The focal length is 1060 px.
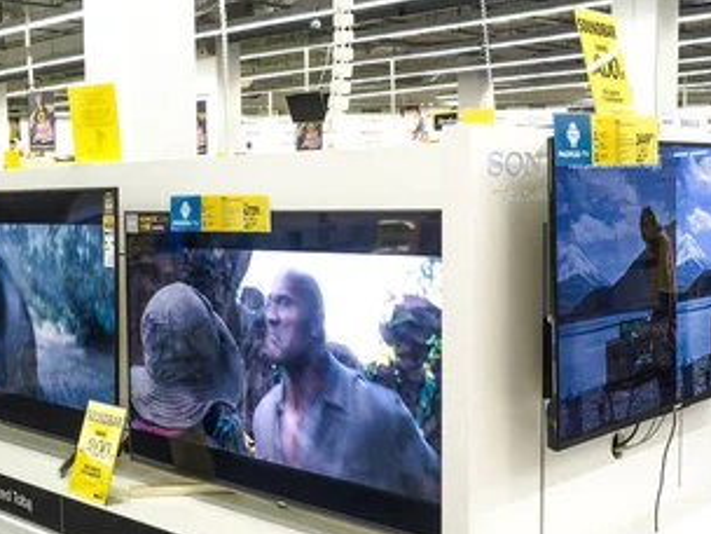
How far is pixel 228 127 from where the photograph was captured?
46.5 feet

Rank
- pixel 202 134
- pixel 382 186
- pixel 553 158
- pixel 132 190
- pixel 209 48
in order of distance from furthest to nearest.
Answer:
pixel 209 48 → pixel 202 134 → pixel 132 190 → pixel 382 186 → pixel 553 158

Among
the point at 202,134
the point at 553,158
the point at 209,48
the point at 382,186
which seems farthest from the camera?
the point at 209,48

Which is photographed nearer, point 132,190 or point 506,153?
point 506,153

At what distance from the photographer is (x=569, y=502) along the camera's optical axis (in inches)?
99.0

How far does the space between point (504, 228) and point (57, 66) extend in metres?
16.8

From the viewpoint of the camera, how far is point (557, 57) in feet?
55.5

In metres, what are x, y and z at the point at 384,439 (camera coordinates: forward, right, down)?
(2.54, 0.07, 0.41)

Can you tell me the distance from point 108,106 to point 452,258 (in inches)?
75.1

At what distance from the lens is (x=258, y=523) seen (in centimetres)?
291

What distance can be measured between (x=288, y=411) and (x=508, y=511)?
2.27 ft

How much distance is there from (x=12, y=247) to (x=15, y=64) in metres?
14.6

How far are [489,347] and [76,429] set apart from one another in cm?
175

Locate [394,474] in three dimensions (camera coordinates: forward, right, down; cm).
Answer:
(252, 9, 49)

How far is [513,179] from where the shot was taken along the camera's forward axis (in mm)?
2292

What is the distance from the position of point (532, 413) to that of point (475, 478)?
25cm

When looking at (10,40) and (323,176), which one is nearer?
(323,176)

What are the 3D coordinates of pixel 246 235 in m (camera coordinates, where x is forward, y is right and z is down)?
(2.83, -0.29, -0.08)

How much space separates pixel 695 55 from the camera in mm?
19637

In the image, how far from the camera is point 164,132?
19.5 feet

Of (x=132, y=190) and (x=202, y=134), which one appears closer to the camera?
(x=132, y=190)

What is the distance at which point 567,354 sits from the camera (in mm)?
2238

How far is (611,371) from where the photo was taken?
7.82 feet
